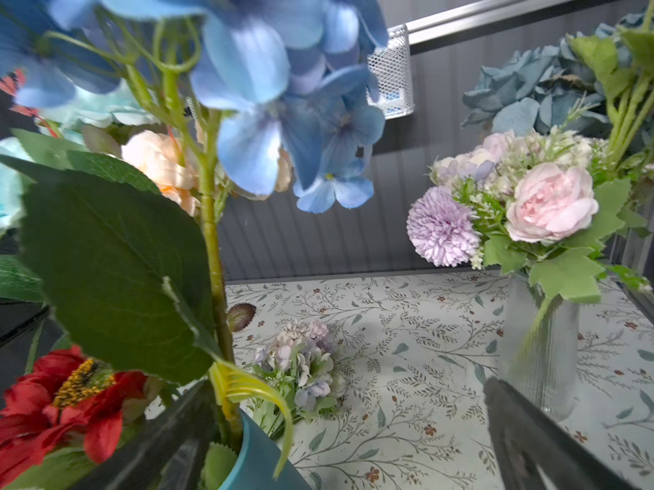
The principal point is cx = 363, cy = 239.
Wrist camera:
**Find the displacement vector from the gripper fingertips to the big green leaf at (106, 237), in millimeters, with components along the camera axes, x right, y down, z forward.**
[-104, -51, 24]

**Measured from the gripper fingertips, where does the blue vase sit? Use millimeters and the camera axes x right, y down, z forward, and give x, y, z.**
[-67, 99, 92]

